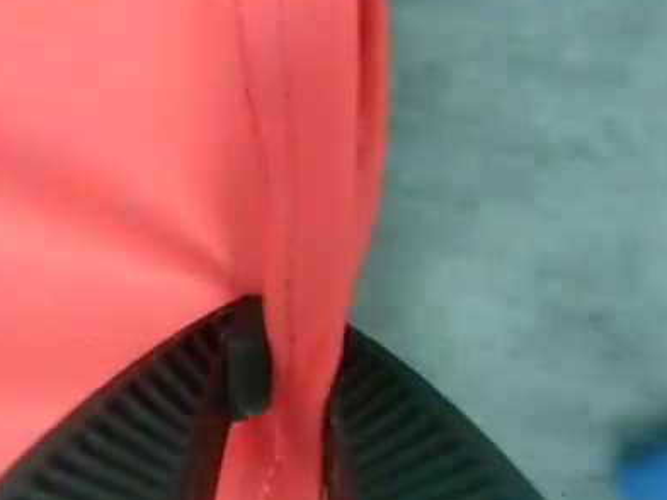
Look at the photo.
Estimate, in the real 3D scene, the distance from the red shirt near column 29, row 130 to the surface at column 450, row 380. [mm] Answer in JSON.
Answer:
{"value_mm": 93}
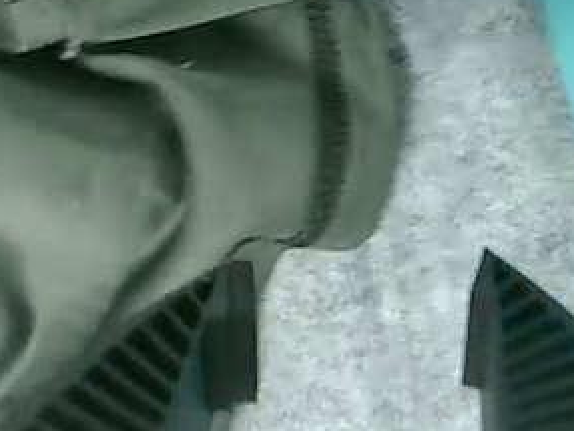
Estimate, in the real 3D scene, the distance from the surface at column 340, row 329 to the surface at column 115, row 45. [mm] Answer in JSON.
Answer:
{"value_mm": 85}
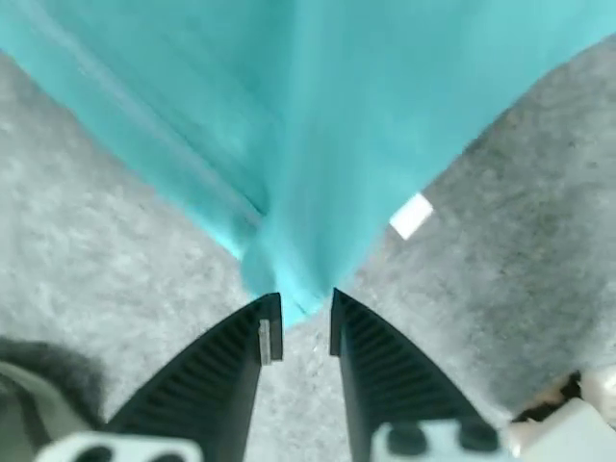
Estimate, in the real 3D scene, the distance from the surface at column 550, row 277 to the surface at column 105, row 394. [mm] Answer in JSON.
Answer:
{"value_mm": 188}
